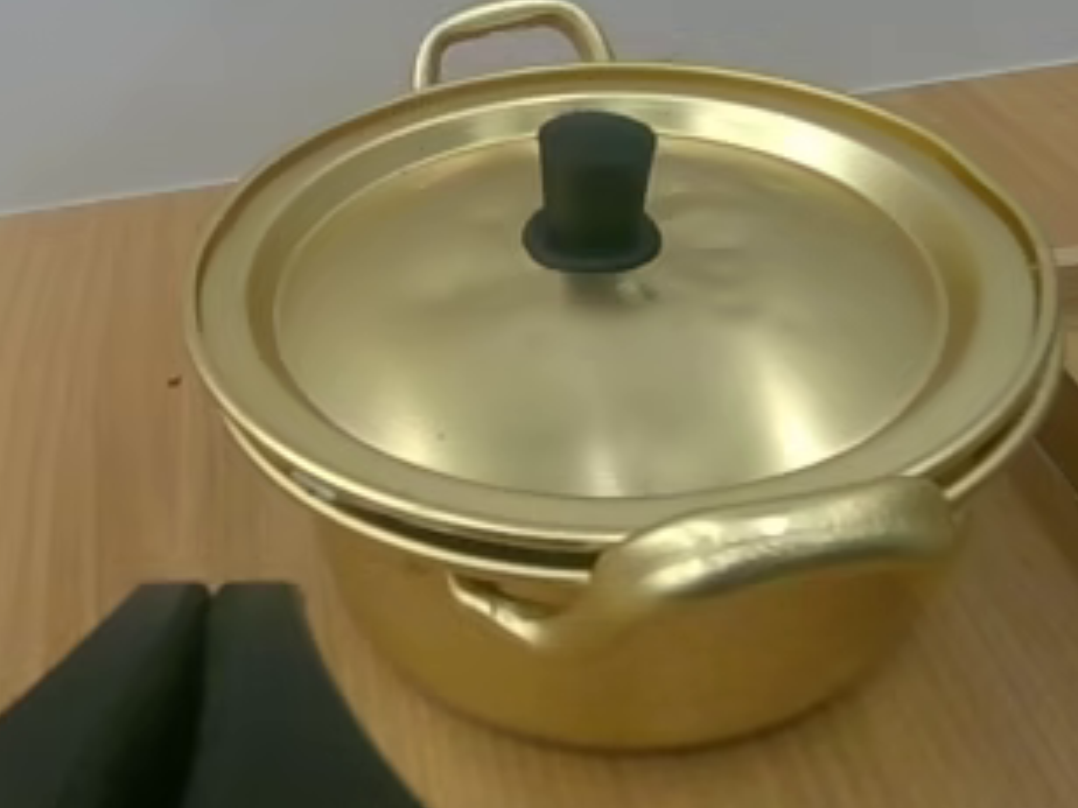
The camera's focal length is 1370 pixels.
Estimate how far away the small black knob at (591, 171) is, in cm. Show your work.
Physical size ≈ 3.1 cm
Endpoints: (591, 113), (591, 271)
Size in pixels = 271 − 113 = 158 px
Distance = focal length × physical size ÷ size in pixels = 1370 × 3.1 ÷ 158 = 26.9 cm
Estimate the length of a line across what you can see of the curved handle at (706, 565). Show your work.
Physical size ≈ 7.6 cm
Endpoints: (485, 617), (953, 509)
Size in pixels = √((953 − 485)² + (617 − 509)²) = 480 px
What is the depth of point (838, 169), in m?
0.307
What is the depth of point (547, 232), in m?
0.275
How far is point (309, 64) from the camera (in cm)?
46.8
